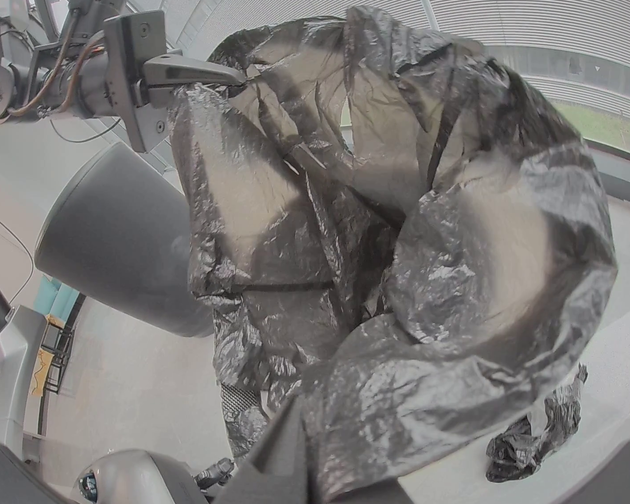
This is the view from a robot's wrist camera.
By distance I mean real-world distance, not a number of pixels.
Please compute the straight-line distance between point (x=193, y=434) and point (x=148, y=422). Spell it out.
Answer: Twenty-seven centimetres
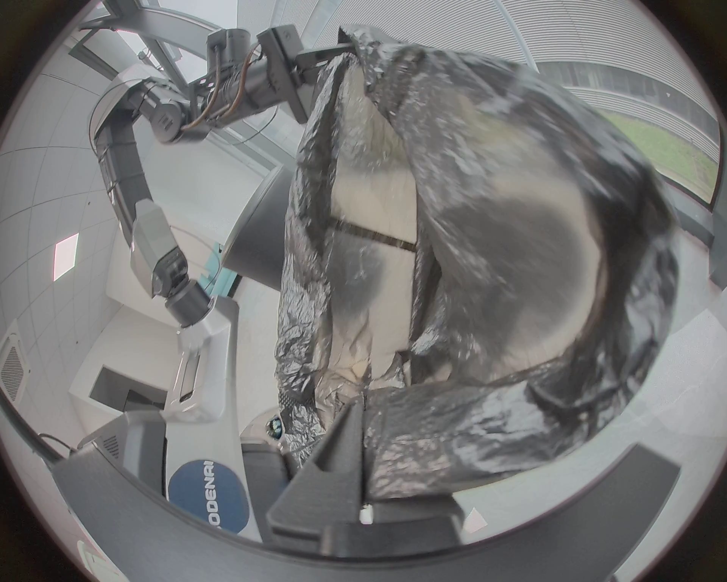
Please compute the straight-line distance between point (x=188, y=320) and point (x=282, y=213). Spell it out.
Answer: Thirty centimetres
